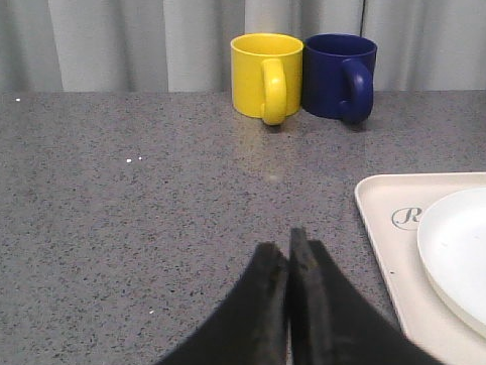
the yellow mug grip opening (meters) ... 0.08
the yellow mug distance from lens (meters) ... 0.56
